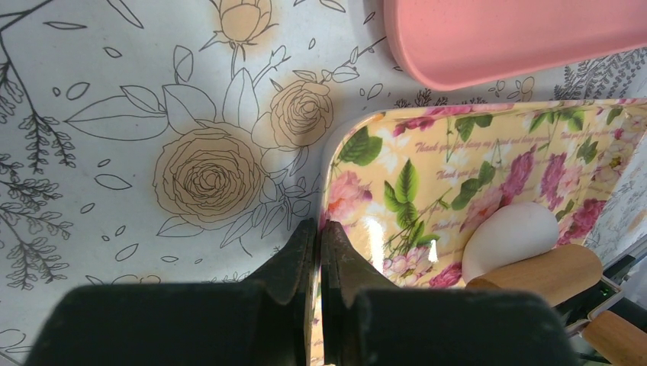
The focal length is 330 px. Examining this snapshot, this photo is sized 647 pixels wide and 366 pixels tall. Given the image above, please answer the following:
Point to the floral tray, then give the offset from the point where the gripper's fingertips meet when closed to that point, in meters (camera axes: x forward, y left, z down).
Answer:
[458,152], offset (0.025, -0.073, -0.037)

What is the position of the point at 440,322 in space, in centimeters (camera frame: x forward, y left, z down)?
(3.1, -1.1, 1.3)

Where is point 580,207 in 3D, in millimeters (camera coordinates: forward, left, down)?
(296, -233, 19)

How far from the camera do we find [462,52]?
0.146m

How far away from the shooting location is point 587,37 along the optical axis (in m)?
0.187

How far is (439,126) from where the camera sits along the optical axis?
0.521 ft

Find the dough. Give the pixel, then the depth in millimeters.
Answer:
(510, 236), 207 millimeters

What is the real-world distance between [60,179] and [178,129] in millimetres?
36

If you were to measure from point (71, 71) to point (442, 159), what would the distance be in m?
0.154

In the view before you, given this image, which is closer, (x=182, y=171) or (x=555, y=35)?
(x=182, y=171)

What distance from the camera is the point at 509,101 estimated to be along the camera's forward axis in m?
0.183

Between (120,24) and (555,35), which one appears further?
(555,35)

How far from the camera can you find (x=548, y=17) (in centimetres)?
16.4

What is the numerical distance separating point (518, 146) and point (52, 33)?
22.2 centimetres

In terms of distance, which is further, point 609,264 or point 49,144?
point 609,264

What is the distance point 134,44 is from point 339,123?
0.075m

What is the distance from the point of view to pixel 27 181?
92 mm

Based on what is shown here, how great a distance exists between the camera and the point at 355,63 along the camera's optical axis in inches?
4.96

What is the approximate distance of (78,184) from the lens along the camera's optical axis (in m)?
0.099
